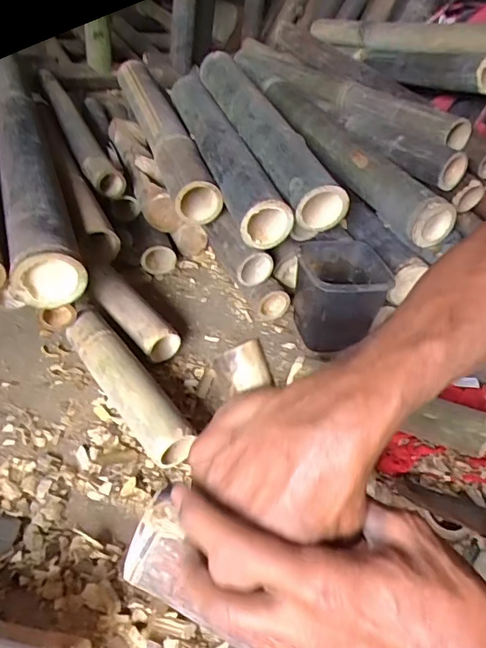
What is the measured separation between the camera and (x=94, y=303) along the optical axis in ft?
2.41

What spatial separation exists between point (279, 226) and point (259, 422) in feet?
1.52

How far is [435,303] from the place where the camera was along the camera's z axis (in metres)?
0.28

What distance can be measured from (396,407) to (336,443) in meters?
0.04

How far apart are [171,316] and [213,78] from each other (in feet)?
1.59

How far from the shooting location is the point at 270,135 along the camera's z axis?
0.77 metres

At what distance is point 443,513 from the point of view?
1.779 ft

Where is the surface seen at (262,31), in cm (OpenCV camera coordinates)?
(6.4, -94.1, 165.8)

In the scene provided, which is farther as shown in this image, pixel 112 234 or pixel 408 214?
pixel 408 214

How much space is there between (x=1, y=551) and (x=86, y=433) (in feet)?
0.49

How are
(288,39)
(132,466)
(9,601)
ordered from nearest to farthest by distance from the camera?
(9,601)
(132,466)
(288,39)

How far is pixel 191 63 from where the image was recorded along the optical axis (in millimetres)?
1496

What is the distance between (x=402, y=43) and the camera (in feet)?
3.29

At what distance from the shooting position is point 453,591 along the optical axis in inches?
9.69

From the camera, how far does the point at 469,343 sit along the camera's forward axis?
26.7 cm

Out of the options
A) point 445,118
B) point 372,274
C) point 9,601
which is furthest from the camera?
point 445,118

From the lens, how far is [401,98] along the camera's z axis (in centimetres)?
92.7

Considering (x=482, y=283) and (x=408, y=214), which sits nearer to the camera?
(x=482, y=283)

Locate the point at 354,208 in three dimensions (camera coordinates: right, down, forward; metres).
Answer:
(0.179, -0.185, 0.826)

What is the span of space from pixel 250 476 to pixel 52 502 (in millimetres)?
326

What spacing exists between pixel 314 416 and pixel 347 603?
0.09 meters

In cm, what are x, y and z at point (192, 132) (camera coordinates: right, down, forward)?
(-8.5, -32.2, 86.7)

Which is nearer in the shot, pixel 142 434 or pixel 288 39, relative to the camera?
pixel 142 434
